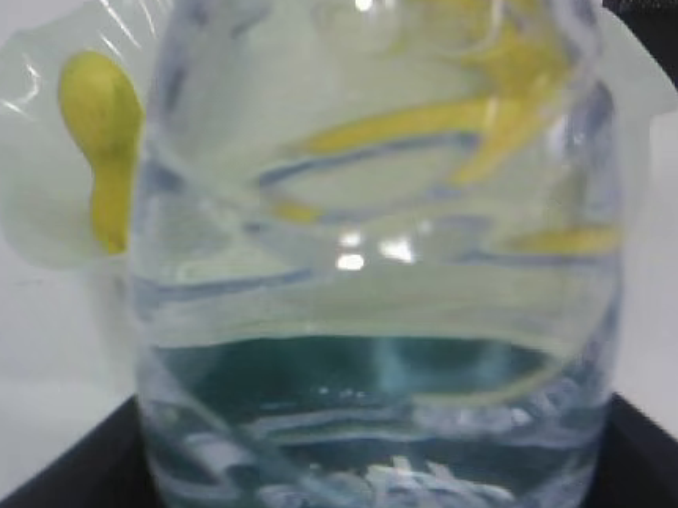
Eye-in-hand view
Give the 3D distance separating pixel column 35, row 318 and pixel column 587, row 293. Measure in m. Digits only.
0.173

does pixel column 642, row 304 exceed 0.1 meters in distance from the camera
yes

Any idea how far pixel column 114, row 98 is from pixel column 589, row 324? Measure in m. Digits only.
0.152

What's the range from the camera to pixel column 180, row 128? Measure in m. Digits only.
0.292

Which is nearer to us in this shot, pixel column 114, row 98 or pixel column 587, row 293?
pixel column 114, row 98

Tell me the distance from the viewpoint to pixel column 35, row 318. Measure in m. Digits only.
0.243

Pixel column 164, row 21 is how far from the camera? Measure in m. Digits only.
0.304

